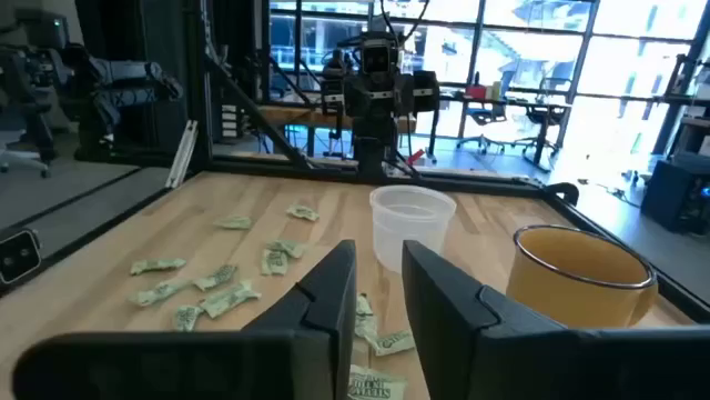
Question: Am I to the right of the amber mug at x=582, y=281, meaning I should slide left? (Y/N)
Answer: N

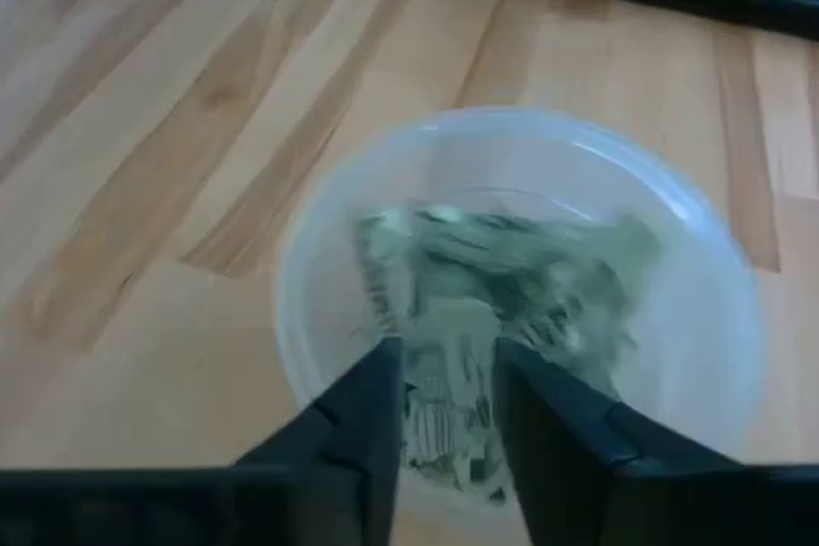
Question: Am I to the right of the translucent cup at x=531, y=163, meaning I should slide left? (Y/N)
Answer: N

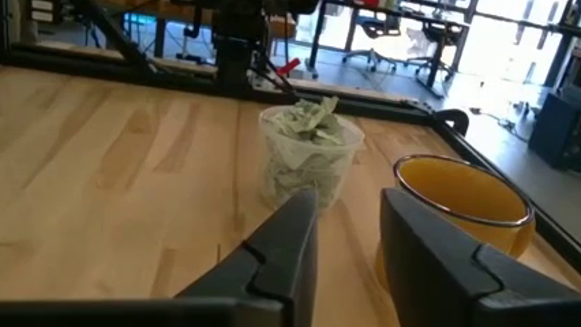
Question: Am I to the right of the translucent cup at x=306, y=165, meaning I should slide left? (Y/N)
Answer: Y

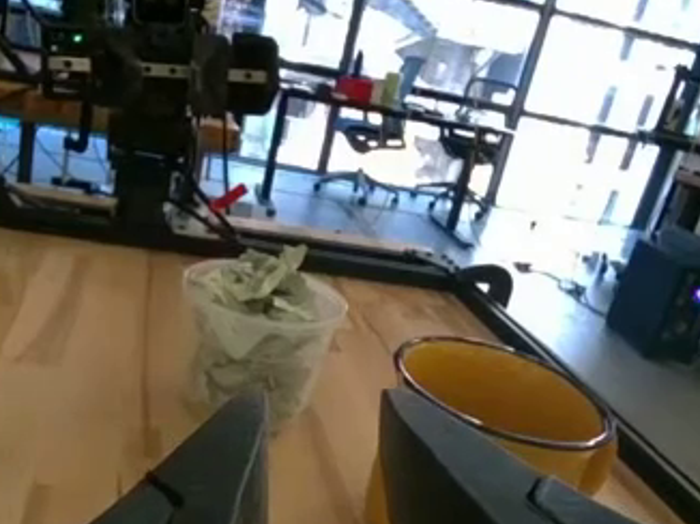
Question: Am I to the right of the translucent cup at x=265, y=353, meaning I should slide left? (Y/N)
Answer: Y

